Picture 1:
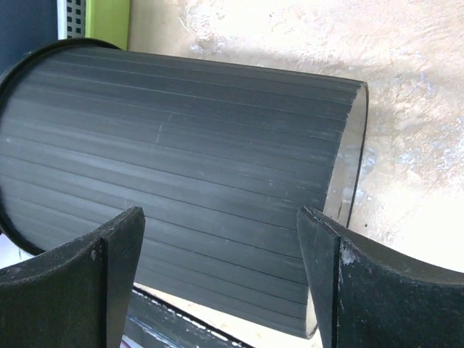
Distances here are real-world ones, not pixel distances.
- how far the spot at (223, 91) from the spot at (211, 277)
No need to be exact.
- Looks like 12 centimetres.
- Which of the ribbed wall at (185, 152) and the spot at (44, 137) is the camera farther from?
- My answer is the spot at (44, 137).
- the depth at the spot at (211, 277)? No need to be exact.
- Roughly 19 centimetres from the viewpoint.
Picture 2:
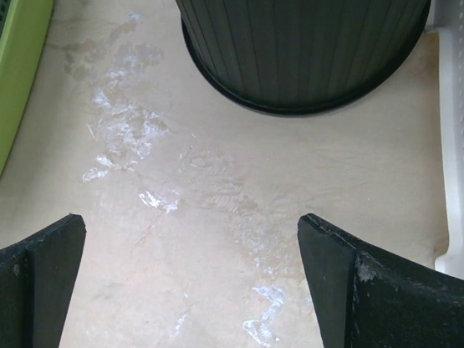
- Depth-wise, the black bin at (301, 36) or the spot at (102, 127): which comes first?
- It's the black bin at (301, 36).
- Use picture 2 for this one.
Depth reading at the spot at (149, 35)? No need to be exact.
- Looks like 41 centimetres.
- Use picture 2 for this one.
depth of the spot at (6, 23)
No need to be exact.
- About 34 centimetres.
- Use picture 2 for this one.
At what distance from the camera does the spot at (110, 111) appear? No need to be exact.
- About 40 centimetres from the camera.
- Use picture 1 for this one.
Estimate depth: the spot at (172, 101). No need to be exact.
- It's roughly 20 centimetres from the lens.
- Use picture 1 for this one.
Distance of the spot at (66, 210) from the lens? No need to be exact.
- Its depth is about 21 centimetres.
